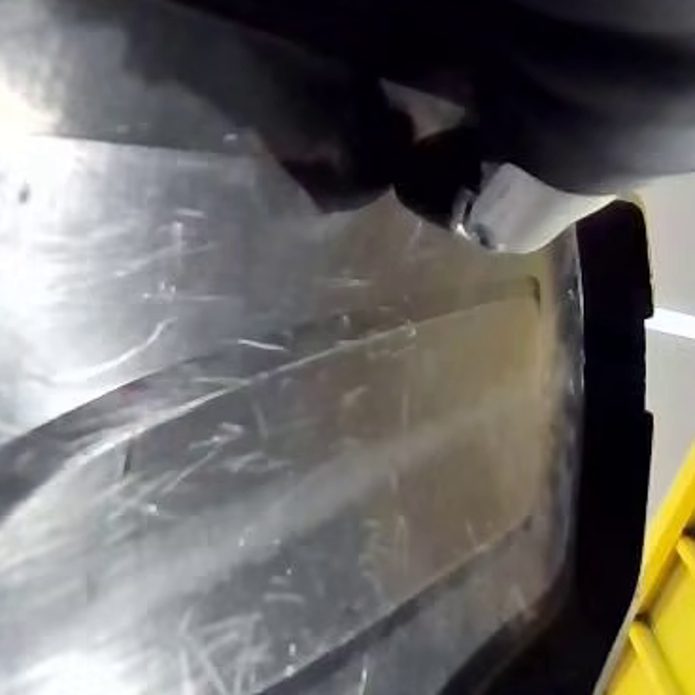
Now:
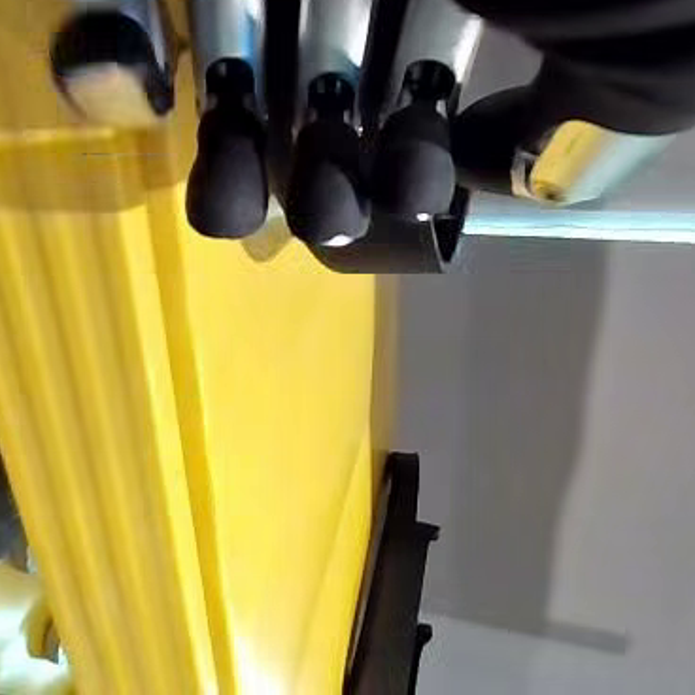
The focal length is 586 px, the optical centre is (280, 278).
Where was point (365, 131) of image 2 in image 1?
moved
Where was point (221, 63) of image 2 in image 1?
moved
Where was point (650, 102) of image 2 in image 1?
on the gripper
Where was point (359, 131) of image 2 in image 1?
moved
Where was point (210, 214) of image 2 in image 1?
moved
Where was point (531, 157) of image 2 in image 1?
on the gripper
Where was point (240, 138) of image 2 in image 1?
moved
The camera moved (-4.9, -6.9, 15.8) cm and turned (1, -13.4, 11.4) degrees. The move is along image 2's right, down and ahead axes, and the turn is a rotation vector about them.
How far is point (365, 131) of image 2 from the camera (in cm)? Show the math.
In image 1: it moved, so can't triangulate
Estimated depth ≈ 11.5 cm
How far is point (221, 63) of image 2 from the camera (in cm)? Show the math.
In image 1: it moved, so can't triangulate
Estimated depth ≈ 10.4 cm
